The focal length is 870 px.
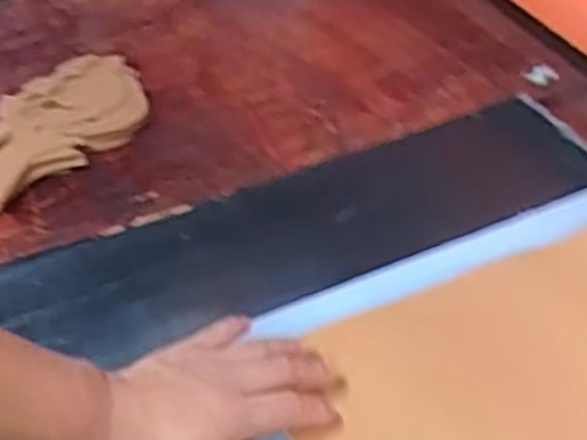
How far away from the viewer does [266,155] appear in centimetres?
77.8

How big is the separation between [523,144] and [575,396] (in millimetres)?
214

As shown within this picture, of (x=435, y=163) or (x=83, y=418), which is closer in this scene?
(x=83, y=418)

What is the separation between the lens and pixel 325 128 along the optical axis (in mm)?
806

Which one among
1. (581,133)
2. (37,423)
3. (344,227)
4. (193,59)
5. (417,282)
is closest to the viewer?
(37,423)

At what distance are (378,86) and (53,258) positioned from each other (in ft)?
1.223

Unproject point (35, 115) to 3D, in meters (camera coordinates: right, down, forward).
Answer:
(-0.233, -0.095, 0.767)

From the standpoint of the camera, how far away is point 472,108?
81.0cm

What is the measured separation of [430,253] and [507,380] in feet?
0.558

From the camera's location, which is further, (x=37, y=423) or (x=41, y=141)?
(x=41, y=141)

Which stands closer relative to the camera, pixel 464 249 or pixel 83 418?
pixel 83 418

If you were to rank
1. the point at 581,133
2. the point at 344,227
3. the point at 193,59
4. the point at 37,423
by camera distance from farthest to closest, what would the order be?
the point at 193,59, the point at 581,133, the point at 344,227, the point at 37,423

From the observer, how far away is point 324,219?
69.6 cm

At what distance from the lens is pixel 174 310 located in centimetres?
62.9

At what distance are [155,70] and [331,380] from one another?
452mm

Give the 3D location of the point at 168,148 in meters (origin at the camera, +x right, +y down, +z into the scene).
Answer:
(-0.112, -0.064, 0.768)

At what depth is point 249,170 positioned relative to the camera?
76.5 cm

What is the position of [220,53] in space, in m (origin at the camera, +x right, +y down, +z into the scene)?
(-0.075, -0.171, 0.889)

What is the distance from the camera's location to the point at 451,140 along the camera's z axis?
76.9 cm

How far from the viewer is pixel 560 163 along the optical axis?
74.3 centimetres

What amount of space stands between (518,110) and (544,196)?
0.491 feet

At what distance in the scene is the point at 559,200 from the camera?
2.240 ft
